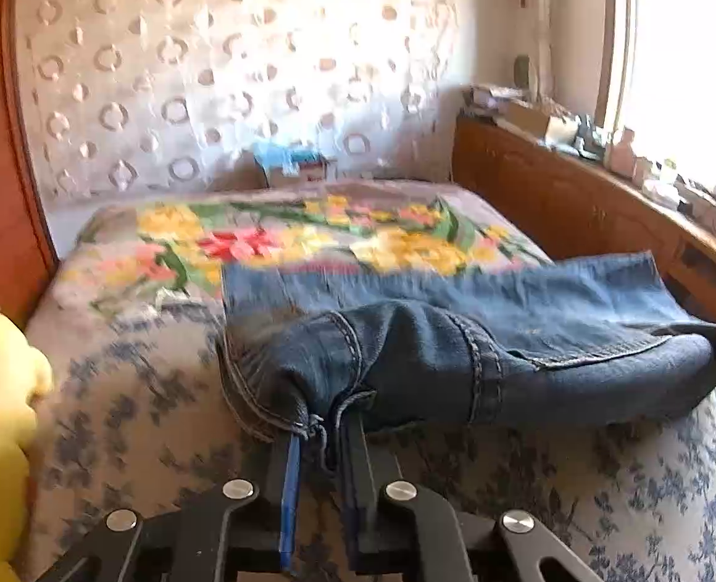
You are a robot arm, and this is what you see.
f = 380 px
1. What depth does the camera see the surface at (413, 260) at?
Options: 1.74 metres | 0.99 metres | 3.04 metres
0.99 metres
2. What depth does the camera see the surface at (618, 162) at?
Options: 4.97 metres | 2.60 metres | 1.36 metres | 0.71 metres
1.36 metres
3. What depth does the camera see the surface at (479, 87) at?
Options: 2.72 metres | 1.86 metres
1.86 metres
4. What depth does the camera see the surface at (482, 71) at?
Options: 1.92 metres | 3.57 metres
1.92 metres
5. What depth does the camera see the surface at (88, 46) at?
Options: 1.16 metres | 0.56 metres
1.16 metres
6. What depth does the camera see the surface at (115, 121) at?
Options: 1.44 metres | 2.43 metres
1.44 metres
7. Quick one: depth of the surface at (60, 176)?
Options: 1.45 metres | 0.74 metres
1.45 metres
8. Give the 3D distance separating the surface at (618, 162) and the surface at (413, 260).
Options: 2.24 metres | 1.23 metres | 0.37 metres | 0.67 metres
1.23 metres
